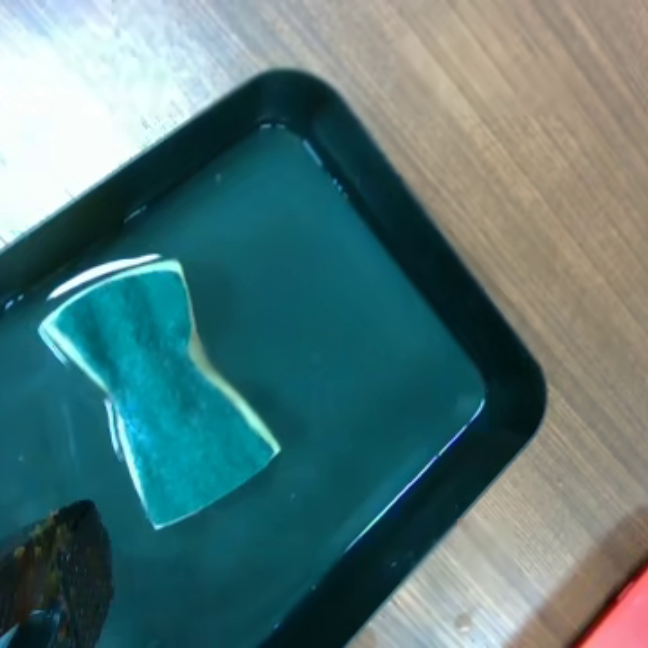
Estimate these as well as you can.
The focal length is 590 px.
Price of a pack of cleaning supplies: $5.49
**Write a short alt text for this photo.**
A bow-tie-shaped sponge with a teal top lies in a dark tray.

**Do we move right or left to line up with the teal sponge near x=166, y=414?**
left

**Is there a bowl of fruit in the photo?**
No, there is no bowl of fruit in view.

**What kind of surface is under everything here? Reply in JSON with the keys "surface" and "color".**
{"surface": "wood-grain surface", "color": "brown"}

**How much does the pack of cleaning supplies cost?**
It costs $5.49.

